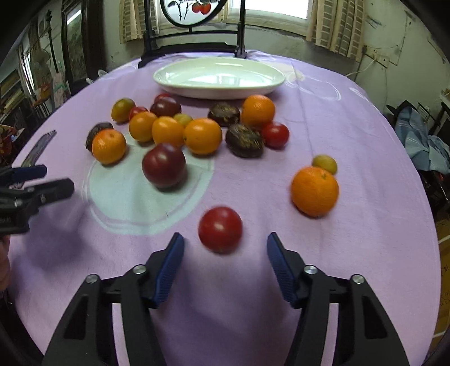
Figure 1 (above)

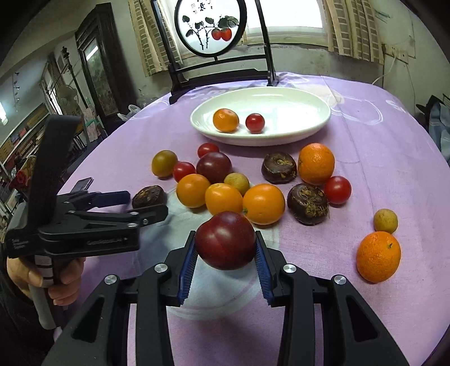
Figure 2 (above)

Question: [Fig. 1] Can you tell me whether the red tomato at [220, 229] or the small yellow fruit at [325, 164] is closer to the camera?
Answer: red tomato

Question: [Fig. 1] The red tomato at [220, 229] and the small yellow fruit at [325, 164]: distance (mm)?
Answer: 122

